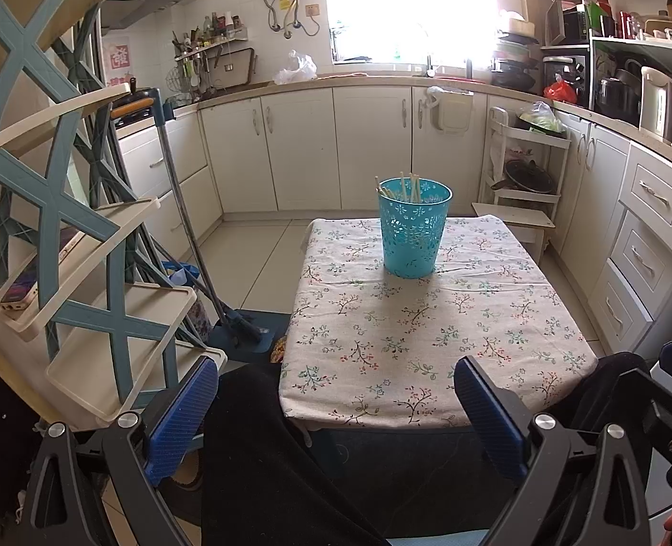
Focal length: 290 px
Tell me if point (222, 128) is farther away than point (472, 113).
Yep.
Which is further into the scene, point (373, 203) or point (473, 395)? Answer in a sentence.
That would be point (373, 203).
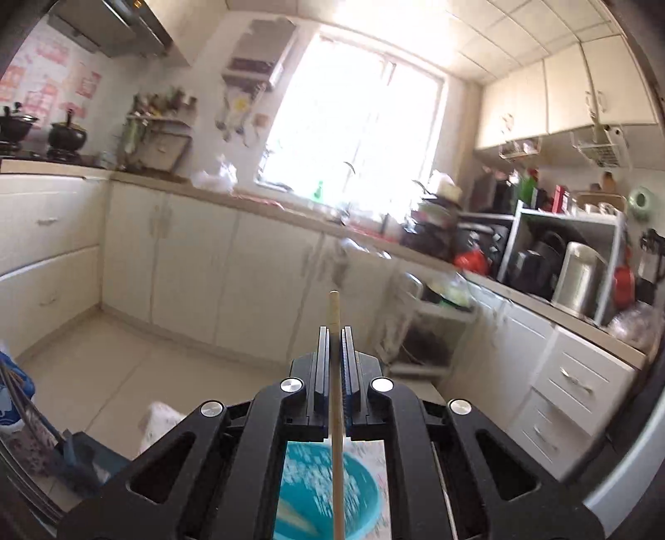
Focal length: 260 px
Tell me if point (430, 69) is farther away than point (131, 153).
Yep.
